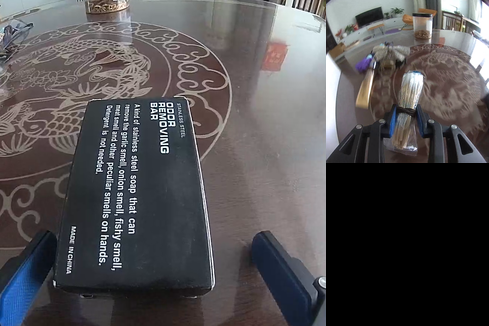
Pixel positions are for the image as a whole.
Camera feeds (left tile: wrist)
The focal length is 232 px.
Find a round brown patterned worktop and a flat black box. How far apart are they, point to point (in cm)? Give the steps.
Round brown patterned worktop: pixel (299, 152), depth ~ 15.1 cm
Flat black box: pixel (137, 201), depth ~ 9.7 cm
Offset across the image ~ 12.0 cm
Depth offset = 15.1 - 9.7 = 5.4 cm
Total distance = sqrt(offset across the image**2 + depth offset**2) = sqrt(12.0**2 + 5.4**2) = 13.2 cm
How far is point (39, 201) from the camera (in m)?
0.130
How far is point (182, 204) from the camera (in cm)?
9.6
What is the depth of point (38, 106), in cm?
18.4
